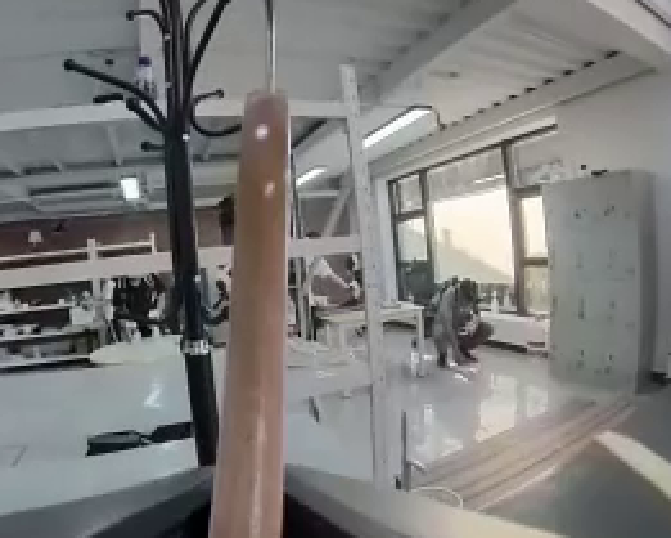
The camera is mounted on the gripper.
**Question:** Which is at a greater distance from the camera, the coat rack near <181, 225> or the surface at <554, 6>?
**Answer:** surface at <554, 6>

**Question:** Work out how far the surface at <106, 474> is from the camera's viewpoint. (Unit: m)
**Answer:** 1.23

**Question:** Which one is farther, camera-wise: the surface at <579, 258> or the surface at <505, 127>?
**Answer:** surface at <505, 127>

**Question:** Could you work out the distance between the coat rack near <181, 225> and the surface at <592, 382>? (Unit: m)
**Answer:** 3.91

**Question:** What's the camera depth reading for the surface at <592, 382>? (Unit: m)
**Answer:** 3.28

**Question:** Of the surface at <338, 55> and the surface at <361, 248>, is the latter farther from the camera? Answer yes or no.
**Answer:** no

